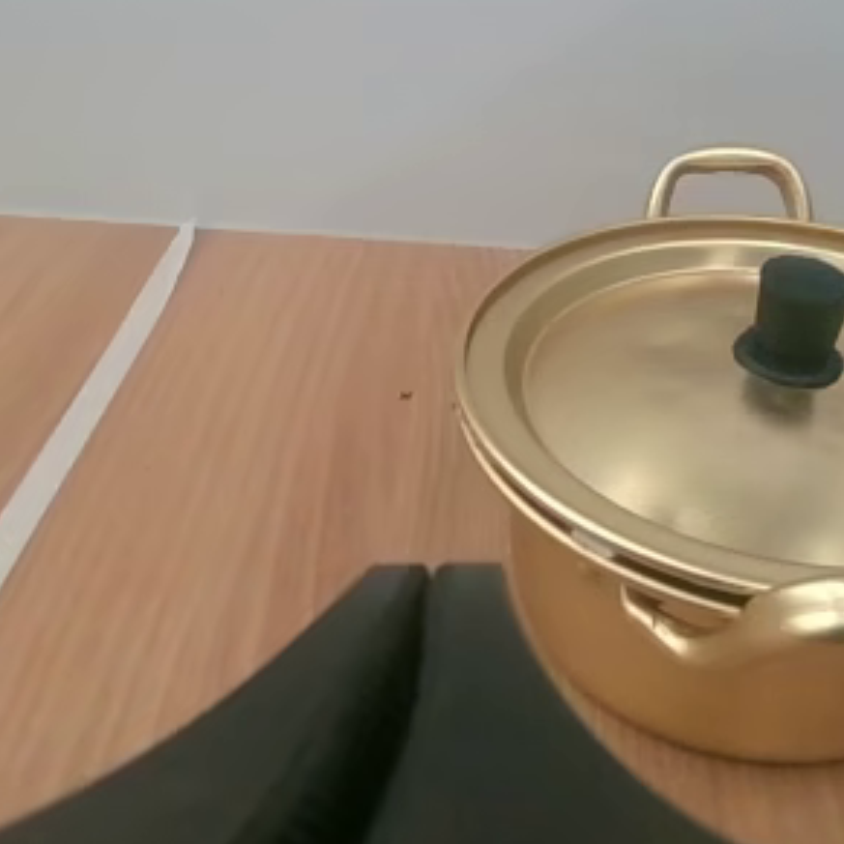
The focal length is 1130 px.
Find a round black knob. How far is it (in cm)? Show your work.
Pixel: (790, 346)
Endpoints: (778, 384), (823, 261)
Apparent size = sqrt((823 - 778)**2 + (384 - 261)**2) = 131 px
True size ~ 3.2 cm
Distance from the camera = focal length * true size / apparent size = 1130 * 3.2 / 131 = 27.6 cm
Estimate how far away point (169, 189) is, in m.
0.482
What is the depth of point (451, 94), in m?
0.457
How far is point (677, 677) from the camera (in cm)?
25.0
